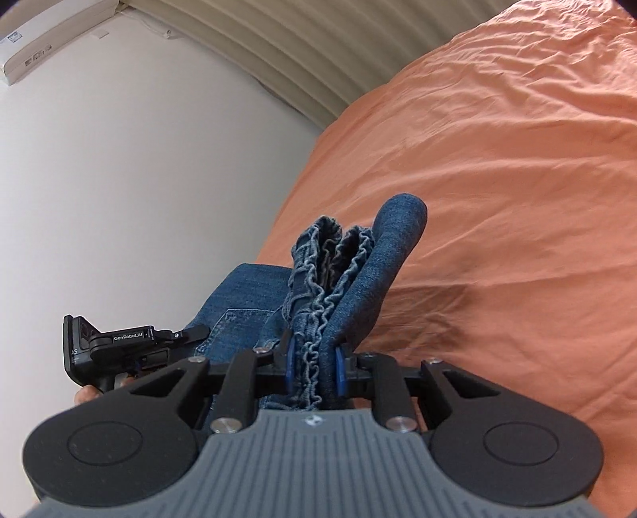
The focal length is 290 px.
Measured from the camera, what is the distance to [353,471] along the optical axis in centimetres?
4.3

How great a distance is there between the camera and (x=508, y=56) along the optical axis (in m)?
0.350

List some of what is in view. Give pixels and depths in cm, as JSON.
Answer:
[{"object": "white wall", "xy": [139, 179], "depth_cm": 108.3}, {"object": "sheet", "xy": [518, 179], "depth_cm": 24.4}, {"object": "curtain", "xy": [299, 44], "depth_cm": 128.0}, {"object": "jeans", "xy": [358, 279], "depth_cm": 13.5}]

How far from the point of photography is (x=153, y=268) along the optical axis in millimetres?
1059

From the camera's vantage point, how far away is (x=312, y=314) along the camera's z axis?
5.31 inches

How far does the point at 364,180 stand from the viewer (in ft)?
1.716

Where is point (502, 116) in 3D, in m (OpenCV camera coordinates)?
(0.249, -0.197, 0.297)

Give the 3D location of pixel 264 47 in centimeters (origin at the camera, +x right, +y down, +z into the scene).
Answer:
(-28.2, -124.3, 133.7)

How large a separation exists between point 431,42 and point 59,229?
5.904ft

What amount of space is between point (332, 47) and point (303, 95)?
0.379m

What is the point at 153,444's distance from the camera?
45mm

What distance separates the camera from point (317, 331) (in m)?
0.129

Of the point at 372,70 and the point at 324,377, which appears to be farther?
the point at 372,70

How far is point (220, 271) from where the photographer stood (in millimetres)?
1223

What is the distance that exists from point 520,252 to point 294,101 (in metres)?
1.727

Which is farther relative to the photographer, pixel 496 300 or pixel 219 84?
pixel 219 84

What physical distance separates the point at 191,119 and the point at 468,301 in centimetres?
150.1

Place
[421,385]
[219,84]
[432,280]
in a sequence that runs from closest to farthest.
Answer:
[421,385] → [432,280] → [219,84]
